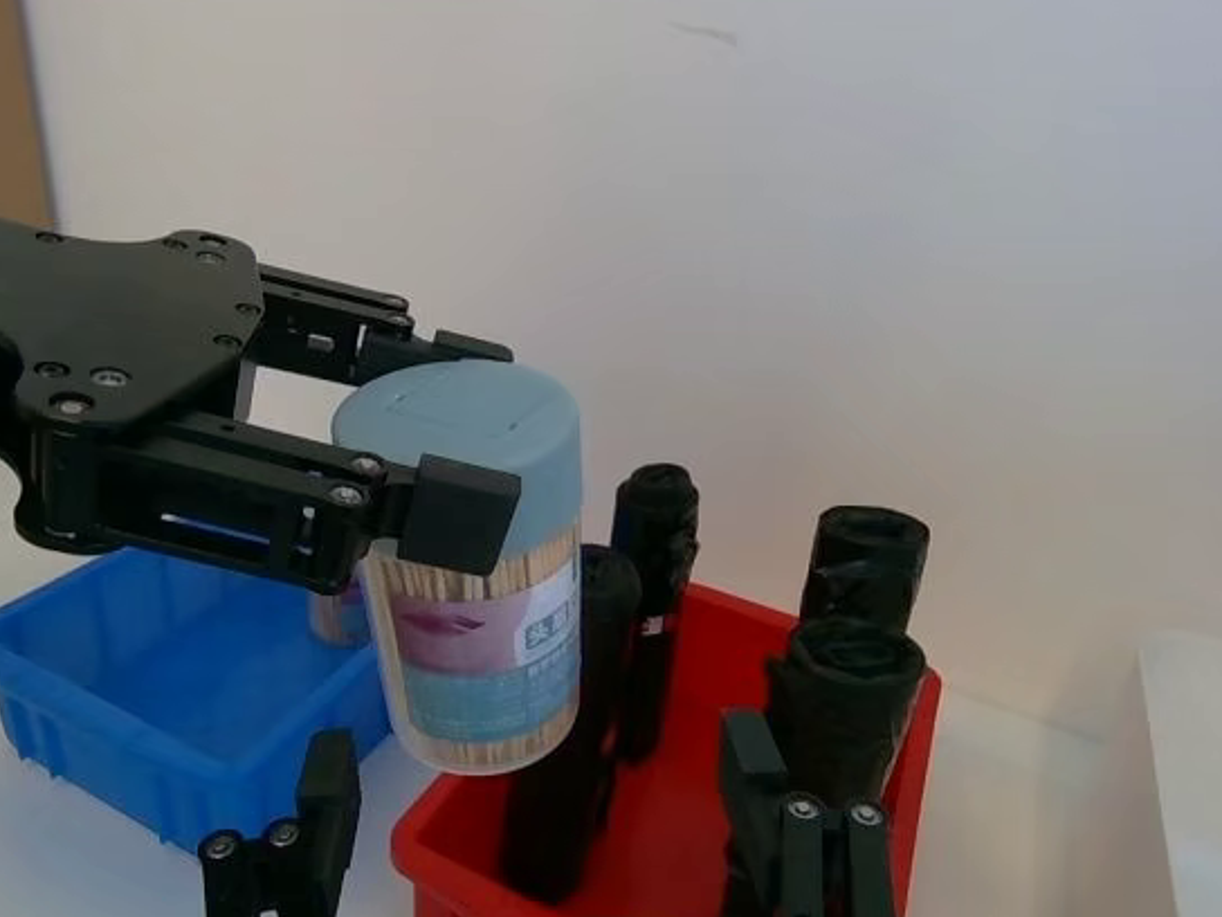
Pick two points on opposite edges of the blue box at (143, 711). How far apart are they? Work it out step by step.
Real span ≈ 17.0 cm
Endpoints: (44, 766), (306, 622)
Span in the image = √((306 − 44)² + (766 − 622)²) = 299 px
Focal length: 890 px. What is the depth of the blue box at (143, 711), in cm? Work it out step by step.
Distance from the camera = focal length × real span / span in the image = 890 × 17.0 / 299 = 50.6 cm
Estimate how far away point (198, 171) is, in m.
0.707
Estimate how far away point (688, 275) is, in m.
0.539
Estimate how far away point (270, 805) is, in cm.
38.8
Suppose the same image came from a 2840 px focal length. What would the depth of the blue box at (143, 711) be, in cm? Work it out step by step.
Distance from the camera = focal length × real span / span in the image = 2840 × 17.0 / 299 = 161.5 cm
